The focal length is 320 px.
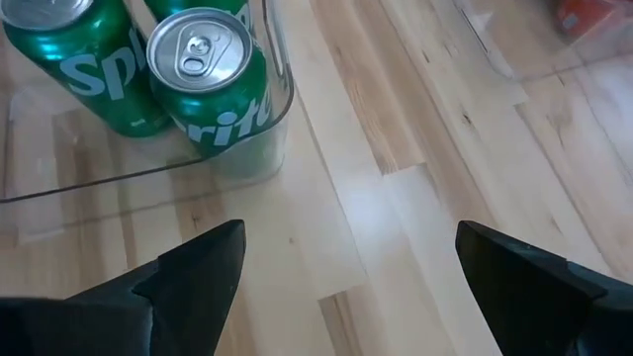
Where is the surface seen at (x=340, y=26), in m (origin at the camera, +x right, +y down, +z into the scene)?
(0.020, -0.163, 0.338)

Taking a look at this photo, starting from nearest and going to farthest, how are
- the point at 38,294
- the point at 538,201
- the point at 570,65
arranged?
the point at 38,294 → the point at 538,201 → the point at 570,65

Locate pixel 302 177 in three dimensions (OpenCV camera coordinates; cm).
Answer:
(-1.7, -0.2, 28.2)

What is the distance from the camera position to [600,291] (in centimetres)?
6.2

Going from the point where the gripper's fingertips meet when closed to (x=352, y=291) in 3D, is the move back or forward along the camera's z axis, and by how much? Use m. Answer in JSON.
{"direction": "forward", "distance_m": 0.145}

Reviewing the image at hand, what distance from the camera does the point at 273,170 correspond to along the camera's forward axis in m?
0.281

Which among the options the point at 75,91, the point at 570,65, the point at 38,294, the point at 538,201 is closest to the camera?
the point at 75,91

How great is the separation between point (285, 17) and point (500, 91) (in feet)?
0.772

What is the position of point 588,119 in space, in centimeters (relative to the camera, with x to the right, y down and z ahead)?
(26.6, -6.0, 31.6)

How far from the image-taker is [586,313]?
0.197 feet

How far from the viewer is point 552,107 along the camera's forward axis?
0.318m

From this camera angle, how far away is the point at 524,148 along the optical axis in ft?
0.990

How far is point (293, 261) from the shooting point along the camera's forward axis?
0.259 m

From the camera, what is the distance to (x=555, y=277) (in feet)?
0.220

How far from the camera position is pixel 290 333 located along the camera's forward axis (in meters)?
0.242

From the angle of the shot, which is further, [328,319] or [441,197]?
[441,197]

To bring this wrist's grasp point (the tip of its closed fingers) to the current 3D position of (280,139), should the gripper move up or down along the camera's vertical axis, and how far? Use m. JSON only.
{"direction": "up", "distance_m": 0.053}

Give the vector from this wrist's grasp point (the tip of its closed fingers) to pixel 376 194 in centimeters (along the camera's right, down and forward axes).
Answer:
(3.7, -0.6, 17.1)

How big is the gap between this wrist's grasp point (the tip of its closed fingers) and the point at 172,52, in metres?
0.135

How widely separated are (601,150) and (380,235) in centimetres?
23.5

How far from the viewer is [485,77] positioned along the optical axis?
326mm

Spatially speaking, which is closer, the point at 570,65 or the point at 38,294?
the point at 38,294

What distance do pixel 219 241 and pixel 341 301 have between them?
0.621ft

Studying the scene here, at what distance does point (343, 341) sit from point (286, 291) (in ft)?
0.188

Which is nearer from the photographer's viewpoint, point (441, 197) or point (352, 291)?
point (352, 291)

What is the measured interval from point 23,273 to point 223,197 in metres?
0.160

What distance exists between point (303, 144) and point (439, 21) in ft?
0.688
